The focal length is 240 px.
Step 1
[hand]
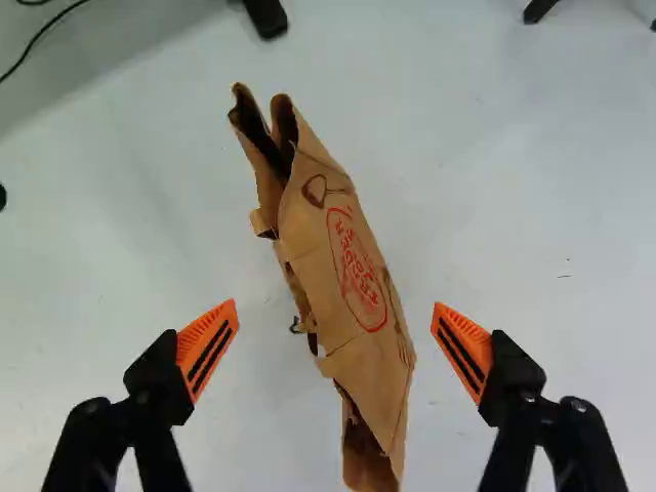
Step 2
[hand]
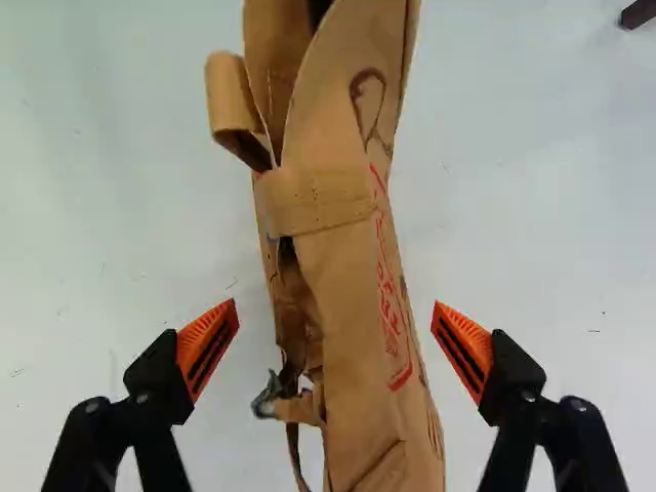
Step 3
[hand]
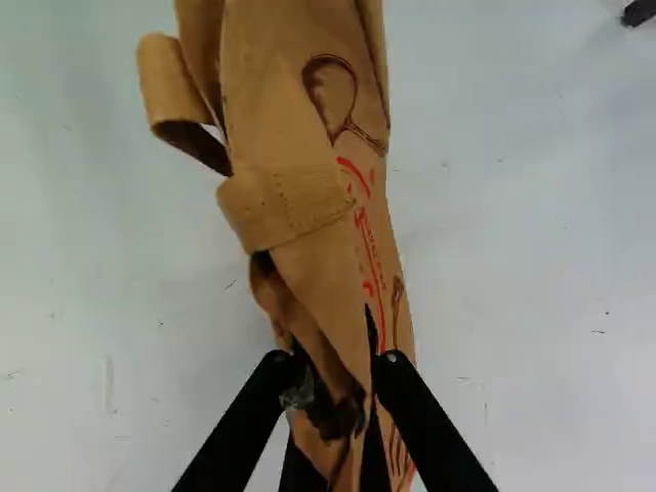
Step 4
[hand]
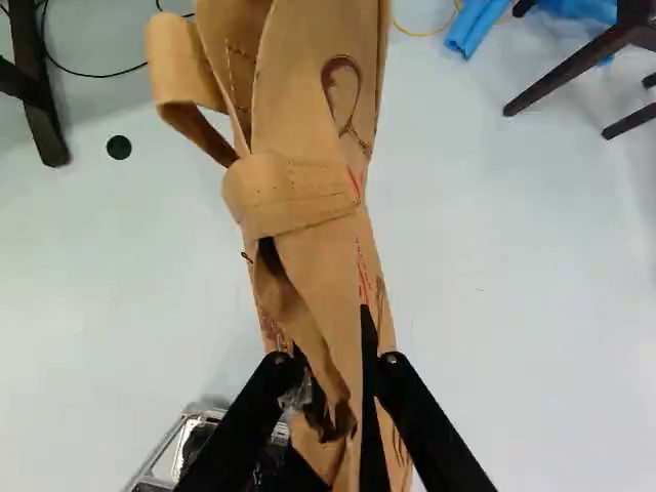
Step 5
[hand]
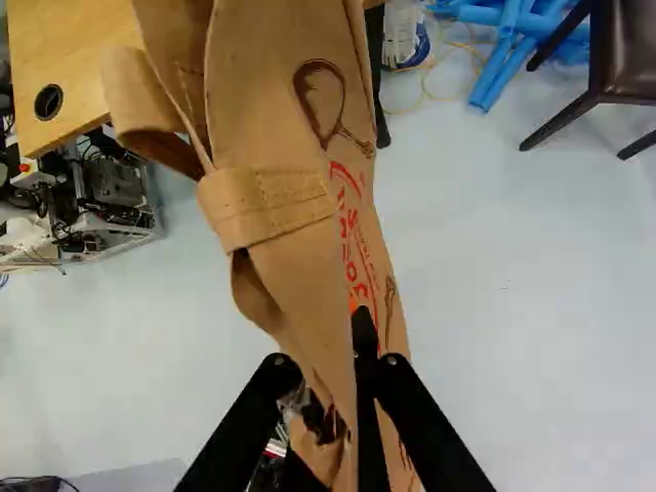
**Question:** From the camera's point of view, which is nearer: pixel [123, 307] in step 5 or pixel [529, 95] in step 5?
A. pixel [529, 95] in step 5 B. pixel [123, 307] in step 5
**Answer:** A.

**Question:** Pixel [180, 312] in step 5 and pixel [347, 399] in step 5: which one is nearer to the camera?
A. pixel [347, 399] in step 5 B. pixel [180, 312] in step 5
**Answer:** A.

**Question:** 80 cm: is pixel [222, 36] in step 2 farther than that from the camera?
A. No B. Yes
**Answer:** A.

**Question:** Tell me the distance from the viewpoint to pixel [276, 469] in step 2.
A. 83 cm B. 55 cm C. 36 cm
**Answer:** C.

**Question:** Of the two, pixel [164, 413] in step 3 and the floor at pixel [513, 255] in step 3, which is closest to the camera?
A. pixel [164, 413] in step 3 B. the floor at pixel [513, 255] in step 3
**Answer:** A.

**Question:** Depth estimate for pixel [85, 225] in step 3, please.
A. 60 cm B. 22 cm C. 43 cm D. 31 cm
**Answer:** D.

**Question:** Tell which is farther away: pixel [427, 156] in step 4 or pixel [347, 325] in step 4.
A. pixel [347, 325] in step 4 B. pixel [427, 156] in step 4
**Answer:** B.

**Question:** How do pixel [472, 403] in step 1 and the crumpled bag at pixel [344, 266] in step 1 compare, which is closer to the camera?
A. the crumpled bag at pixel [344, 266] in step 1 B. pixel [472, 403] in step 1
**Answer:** A.

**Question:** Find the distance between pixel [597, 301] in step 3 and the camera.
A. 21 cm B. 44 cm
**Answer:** B.

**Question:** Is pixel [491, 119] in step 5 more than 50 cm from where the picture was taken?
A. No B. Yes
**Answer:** B.

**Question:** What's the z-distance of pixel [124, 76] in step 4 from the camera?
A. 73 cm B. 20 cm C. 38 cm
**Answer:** A.

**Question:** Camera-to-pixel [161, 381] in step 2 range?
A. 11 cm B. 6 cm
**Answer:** A.

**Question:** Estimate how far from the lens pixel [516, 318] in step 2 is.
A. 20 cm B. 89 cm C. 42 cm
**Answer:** C.

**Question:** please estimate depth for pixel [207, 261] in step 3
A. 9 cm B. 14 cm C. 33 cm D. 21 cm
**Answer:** C.

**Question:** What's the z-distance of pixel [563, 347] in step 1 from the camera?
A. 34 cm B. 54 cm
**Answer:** B.

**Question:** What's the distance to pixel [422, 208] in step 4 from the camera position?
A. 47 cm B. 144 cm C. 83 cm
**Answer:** C.

